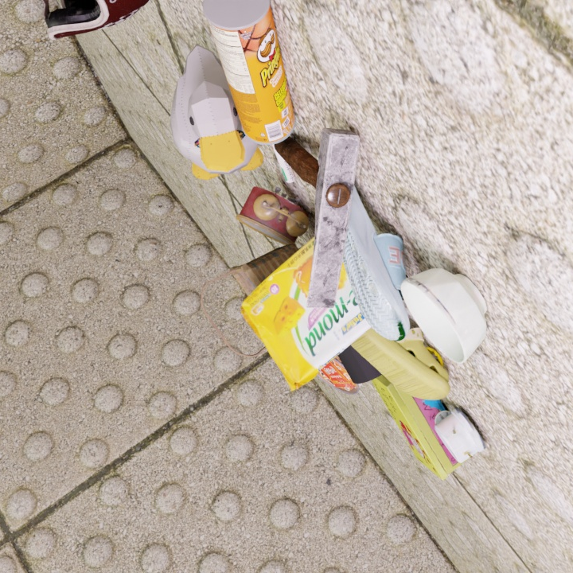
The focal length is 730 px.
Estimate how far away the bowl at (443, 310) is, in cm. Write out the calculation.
Edge pixels: (416, 273), (469, 357)
True size ≈ 11.3 cm
Size in the image = sqrt((469 - 416)^2 + (357 - 273)^2) = 99 px
Depth = focal length * true size / size in the image = 730 * 11.3 / 99 = 83.3 cm
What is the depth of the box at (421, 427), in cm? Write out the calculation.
Edge pixels: (383, 376), (444, 479)
True size ≈ 22.1 cm
Size in the image = sqrt((444 - 383)^2 + (479 - 376)^2) = 120 px
Depth = focal length * true size / size in the image = 730 * 22.1 / 120 = 134.4 cm
